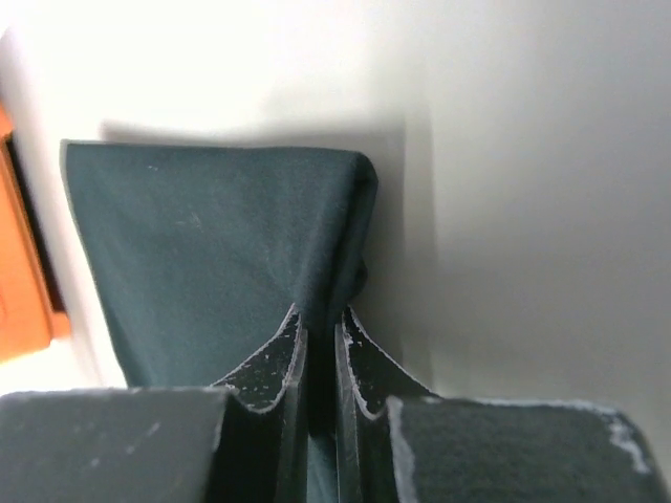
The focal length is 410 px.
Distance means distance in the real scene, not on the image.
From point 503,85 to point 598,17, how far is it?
0.067 feet

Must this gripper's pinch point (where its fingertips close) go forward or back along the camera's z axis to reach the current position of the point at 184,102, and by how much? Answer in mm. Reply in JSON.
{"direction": "forward", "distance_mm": 40}

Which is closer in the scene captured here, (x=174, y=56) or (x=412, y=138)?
(x=412, y=138)

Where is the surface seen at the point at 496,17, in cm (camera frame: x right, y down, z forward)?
(3.6, -5.3, 9.0)

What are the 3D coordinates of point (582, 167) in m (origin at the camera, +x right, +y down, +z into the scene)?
(0.053, -0.019, 0.087)

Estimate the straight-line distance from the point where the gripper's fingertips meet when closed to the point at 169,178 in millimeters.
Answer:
110

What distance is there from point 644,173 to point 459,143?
0.131 ft

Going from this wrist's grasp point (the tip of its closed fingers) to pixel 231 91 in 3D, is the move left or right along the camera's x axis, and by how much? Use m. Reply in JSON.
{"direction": "left", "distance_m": 0.038}

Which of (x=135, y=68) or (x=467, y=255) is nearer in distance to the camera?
(x=467, y=255)

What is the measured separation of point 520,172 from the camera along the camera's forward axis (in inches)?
3.77

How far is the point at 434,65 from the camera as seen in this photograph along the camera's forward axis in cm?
10.3

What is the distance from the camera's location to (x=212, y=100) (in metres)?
0.17

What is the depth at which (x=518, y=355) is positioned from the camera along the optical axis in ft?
0.36

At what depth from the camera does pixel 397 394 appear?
0.07 metres

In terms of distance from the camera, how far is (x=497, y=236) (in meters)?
0.10

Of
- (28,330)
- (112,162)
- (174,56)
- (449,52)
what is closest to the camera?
(449,52)

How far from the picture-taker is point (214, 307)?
200 mm

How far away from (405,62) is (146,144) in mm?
174

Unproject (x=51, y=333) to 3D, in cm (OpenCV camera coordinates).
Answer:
(-38.7, 10.8, 55.4)

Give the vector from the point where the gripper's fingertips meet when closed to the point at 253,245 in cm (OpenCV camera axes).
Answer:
(-3.0, -2.4, 1.9)

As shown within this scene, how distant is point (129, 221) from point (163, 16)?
0.389 feet

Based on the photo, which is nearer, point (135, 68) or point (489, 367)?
point (489, 367)

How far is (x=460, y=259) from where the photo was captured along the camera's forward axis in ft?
0.37

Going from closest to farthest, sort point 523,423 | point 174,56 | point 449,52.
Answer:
1. point 523,423
2. point 449,52
3. point 174,56

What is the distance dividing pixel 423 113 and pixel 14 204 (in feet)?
1.92

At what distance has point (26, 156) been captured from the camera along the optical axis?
1.504 feet

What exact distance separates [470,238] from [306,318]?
52 mm
